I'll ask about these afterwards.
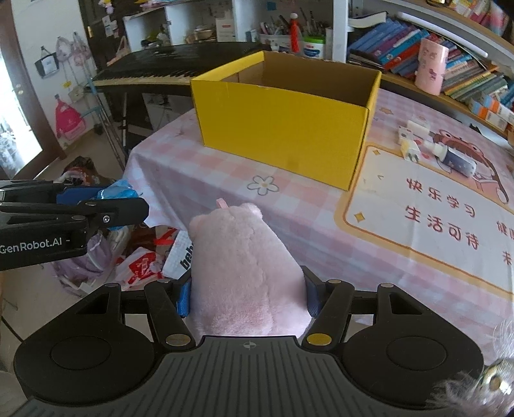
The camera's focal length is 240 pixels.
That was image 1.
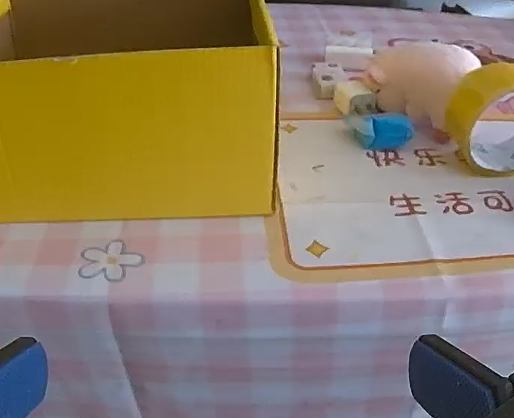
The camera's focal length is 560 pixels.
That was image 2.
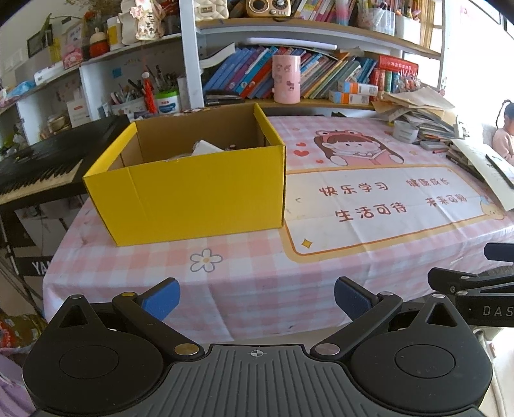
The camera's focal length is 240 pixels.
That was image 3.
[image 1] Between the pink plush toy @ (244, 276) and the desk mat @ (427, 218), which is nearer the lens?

Closer: the pink plush toy

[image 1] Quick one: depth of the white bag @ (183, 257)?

It's 881 millimetres away.

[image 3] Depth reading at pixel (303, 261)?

About 276 millimetres from the camera.

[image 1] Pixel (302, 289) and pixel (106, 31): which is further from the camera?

Pixel (106, 31), it's more distant.

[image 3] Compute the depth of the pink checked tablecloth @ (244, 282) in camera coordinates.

Maybe 262 millimetres.

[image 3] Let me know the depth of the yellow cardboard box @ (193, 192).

That's 259 millimetres.

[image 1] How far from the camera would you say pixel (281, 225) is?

Approximately 286 millimetres.

